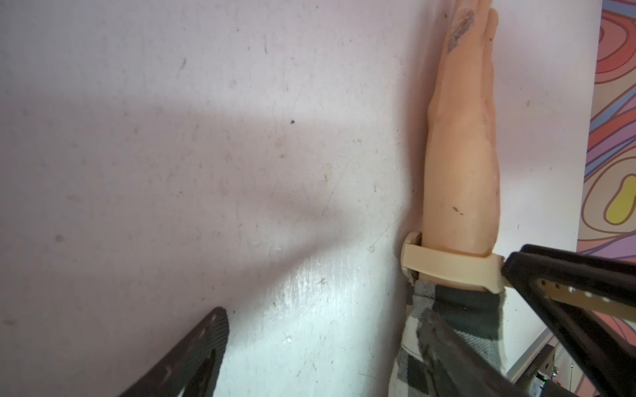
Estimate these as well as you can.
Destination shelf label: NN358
Input: camera to the cream strap near (447, 264) distance pls
(in mm)
Output: Approximately 128 millimetres.
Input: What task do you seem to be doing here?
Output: Handling a strap around a model wrist
Input: Tell me which of the spot at pixel (421, 221) and the spot at pixel (57, 117) sits nearer to the lens.
Output: The spot at pixel (57, 117) is the nearer one.
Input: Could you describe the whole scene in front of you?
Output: A hand-shaped object with a checkered cloth at its lower end lies on a pale, speckled surface, with a cream band around its wrist. Dark gripper parts reach in from the bottom and right, close to the band. A colourful curved pattern is visible along the right edge.
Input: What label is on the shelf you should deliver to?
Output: The destination shelf label is NN358.
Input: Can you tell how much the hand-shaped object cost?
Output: No, I can't tell its price from the photo.
Input: Tell me the distance from the viewpoint to the spot at pixel (78, 126). (in mm)
Output: Close to 68 millimetres.
